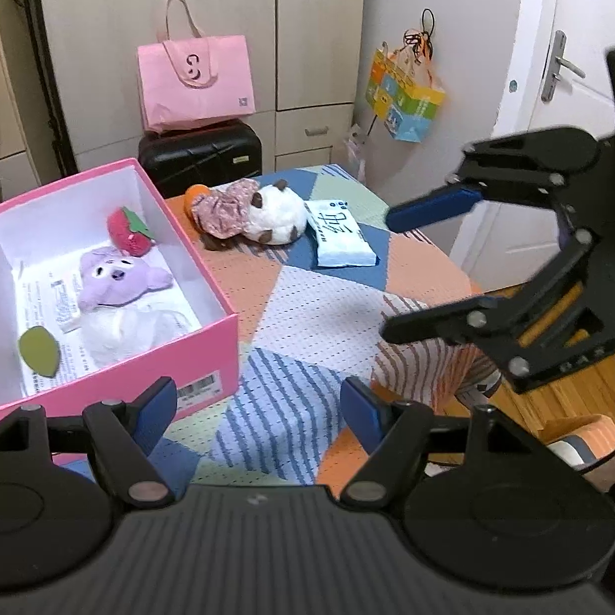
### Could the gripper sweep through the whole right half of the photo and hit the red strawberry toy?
no

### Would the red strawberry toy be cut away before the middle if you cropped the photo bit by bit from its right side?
no

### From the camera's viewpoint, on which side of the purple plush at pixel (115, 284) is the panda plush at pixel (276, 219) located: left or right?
right

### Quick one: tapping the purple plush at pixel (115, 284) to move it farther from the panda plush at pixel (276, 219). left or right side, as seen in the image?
right

